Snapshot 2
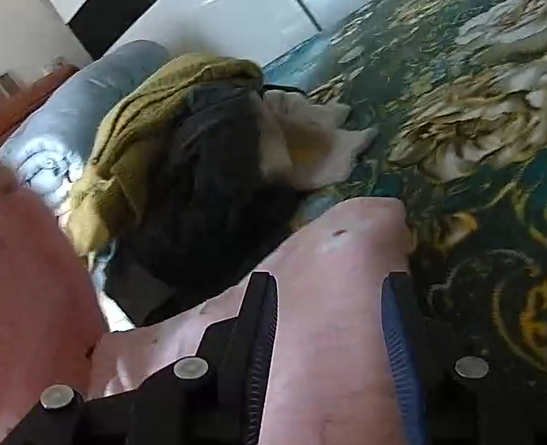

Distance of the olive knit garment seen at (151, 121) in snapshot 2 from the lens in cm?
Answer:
43.7
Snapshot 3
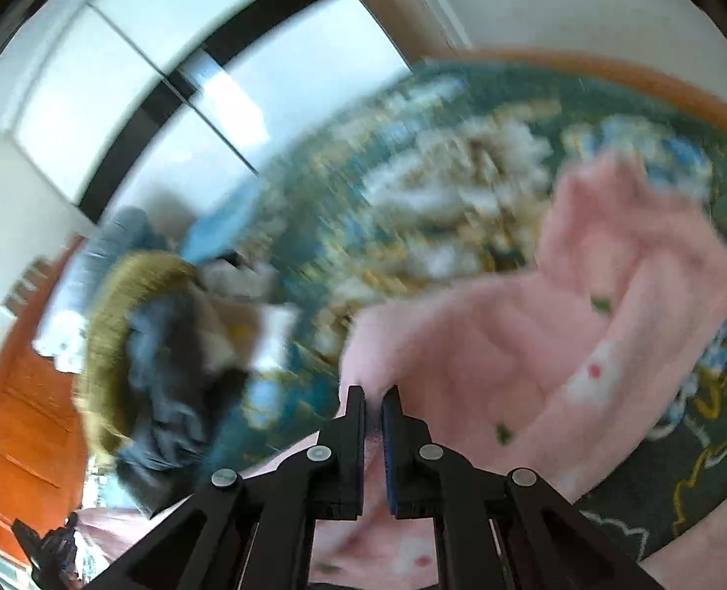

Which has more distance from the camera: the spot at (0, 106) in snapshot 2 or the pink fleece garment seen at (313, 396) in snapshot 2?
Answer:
spot at (0, 106) in snapshot 2
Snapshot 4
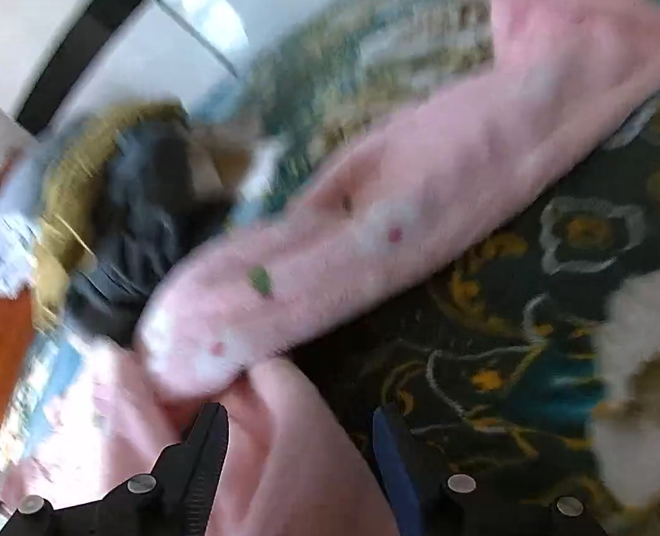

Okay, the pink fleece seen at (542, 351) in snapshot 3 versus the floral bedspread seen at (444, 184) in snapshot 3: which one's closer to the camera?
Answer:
pink fleece
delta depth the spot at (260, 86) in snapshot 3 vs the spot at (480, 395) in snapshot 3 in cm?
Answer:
107.5
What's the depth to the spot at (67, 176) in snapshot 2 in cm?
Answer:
117.7
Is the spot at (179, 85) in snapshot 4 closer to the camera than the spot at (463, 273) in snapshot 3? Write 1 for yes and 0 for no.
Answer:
0
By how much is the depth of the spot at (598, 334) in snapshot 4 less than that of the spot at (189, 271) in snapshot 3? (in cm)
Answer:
22.0
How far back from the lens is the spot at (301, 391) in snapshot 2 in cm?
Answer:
17.1
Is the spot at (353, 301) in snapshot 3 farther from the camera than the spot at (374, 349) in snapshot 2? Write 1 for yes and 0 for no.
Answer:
1
